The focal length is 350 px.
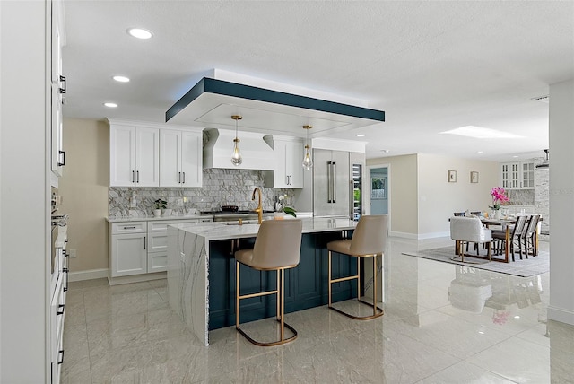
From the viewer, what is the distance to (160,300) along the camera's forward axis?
4.36 m

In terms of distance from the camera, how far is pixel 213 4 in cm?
214

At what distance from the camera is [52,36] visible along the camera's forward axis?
5.33ft

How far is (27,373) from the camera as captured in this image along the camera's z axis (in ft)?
4.56

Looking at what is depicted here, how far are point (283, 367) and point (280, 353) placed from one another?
24 centimetres

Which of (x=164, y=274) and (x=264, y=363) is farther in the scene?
(x=164, y=274)

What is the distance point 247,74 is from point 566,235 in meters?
3.52

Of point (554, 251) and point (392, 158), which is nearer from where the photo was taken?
point (554, 251)

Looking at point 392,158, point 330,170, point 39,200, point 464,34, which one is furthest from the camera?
point 392,158

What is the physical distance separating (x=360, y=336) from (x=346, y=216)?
410 cm

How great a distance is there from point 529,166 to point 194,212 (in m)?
11.1

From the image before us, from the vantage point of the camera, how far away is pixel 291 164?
22.4 feet

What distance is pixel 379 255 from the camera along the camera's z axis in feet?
13.3

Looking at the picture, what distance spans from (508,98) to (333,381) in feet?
12.5

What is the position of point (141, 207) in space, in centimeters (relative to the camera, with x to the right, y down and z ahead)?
(-236, 25, 574)

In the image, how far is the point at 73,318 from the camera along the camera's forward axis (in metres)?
3.71

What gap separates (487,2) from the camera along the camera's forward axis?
211 cm

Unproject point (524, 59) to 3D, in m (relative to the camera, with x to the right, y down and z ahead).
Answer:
(2.03, -1.13, 3.03)

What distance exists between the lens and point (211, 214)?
5.73 meters

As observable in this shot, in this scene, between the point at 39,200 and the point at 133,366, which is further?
the point at 133,366

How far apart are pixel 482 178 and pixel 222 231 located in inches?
430

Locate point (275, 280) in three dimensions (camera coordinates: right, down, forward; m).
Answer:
(-0.12, 0.92, 3.69)

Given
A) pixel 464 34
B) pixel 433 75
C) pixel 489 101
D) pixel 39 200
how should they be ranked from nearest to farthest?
pixel 39 200
pixel 464 34
pixel 433 75
pixel 489 101
